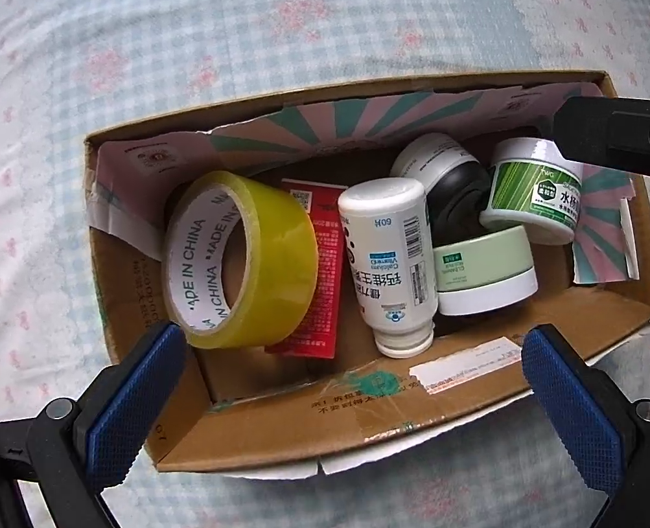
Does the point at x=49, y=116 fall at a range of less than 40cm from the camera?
yes
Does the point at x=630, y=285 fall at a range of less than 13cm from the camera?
no
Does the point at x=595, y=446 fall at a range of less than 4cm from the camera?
no
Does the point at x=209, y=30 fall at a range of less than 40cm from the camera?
yes
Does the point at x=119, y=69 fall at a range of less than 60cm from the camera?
yes
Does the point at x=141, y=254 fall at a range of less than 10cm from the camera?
no
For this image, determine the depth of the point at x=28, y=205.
25.4cm
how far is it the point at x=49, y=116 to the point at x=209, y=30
15.3cm
